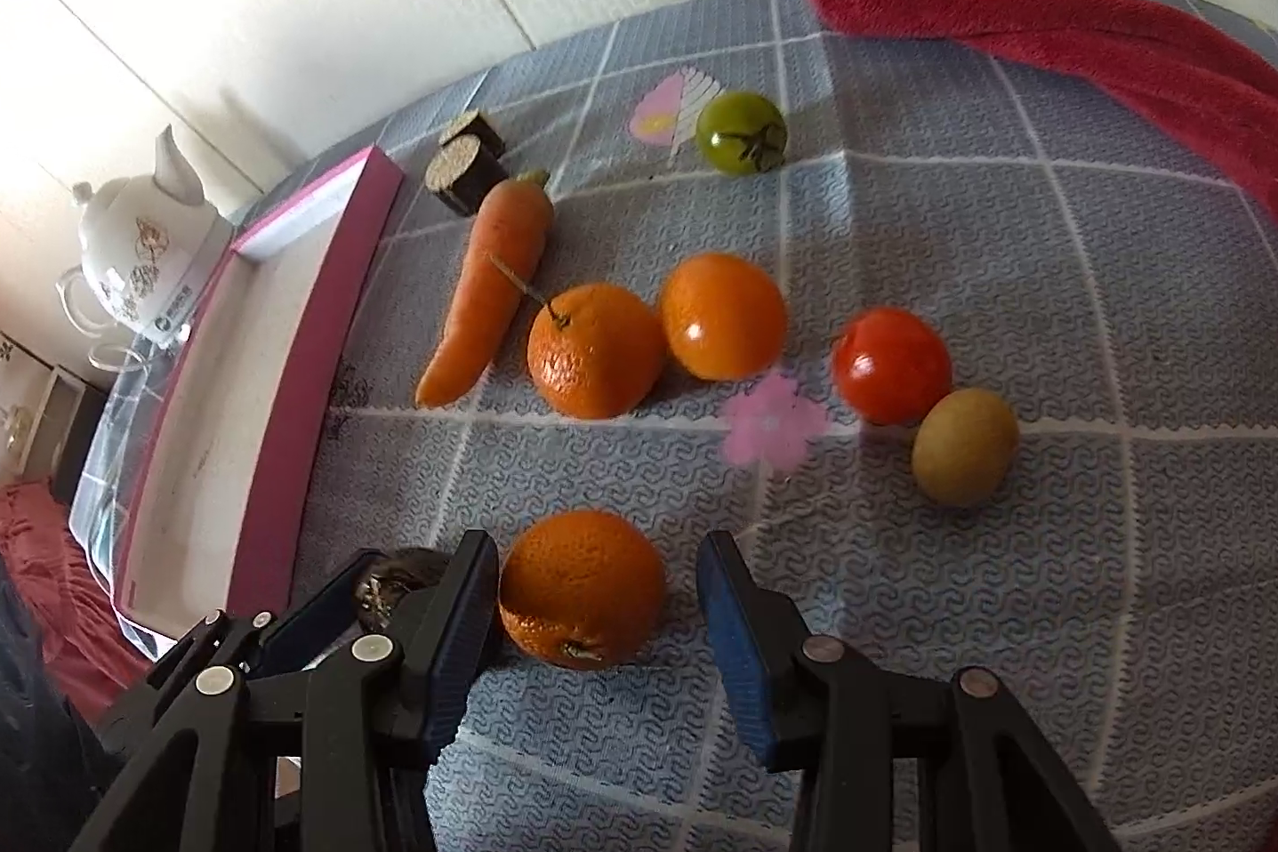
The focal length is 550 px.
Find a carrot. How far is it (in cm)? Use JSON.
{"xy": [516, 216], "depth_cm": 19.6}
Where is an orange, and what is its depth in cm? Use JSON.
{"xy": [585, 582], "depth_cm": 10.9}
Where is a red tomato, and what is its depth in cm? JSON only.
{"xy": [891, 365], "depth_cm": 11.2}
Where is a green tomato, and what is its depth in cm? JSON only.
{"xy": [738, 127], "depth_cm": 16.5}
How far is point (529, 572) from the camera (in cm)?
11.3
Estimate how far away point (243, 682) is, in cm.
6.7
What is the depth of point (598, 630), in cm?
10.7
